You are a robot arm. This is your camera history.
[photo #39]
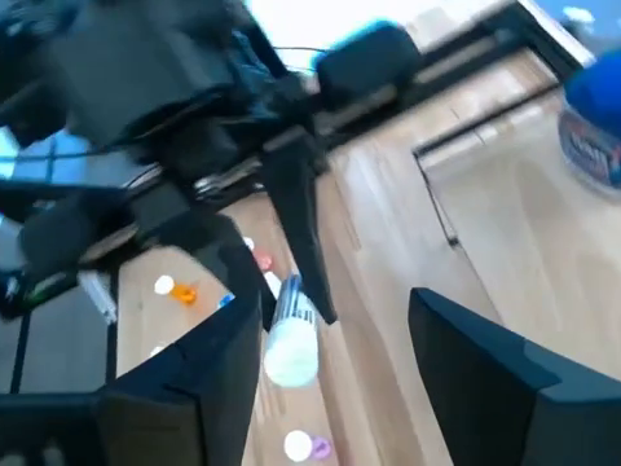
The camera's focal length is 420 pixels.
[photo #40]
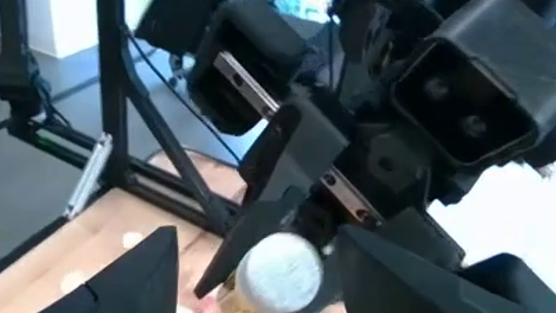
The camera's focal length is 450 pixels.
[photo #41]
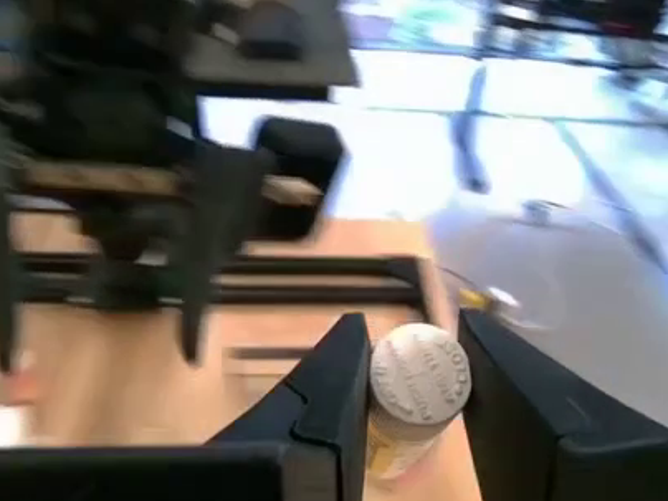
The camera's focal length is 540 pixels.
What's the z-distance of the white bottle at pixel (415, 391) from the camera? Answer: Close to 3.3 in.
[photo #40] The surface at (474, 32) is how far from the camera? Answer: About 6.7 in.
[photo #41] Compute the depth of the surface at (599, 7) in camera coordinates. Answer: 77.3 in or so.
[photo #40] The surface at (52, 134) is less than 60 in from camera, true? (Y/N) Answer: Y.
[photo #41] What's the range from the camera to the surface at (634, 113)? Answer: The surface at (634, 113) sits about 126.2 in away.
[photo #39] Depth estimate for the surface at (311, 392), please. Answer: Around 19.0 in.
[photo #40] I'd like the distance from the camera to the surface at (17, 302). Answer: Estimated at 21.7 in.
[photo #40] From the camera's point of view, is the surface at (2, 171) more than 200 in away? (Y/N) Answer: N.
